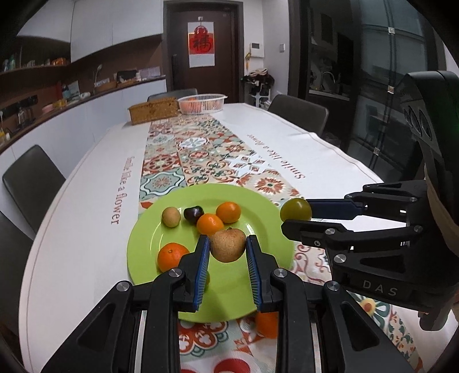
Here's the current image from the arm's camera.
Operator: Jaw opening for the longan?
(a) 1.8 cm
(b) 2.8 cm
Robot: b
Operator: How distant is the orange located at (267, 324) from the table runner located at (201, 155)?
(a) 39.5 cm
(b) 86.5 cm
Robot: a
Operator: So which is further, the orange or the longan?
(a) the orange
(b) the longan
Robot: b
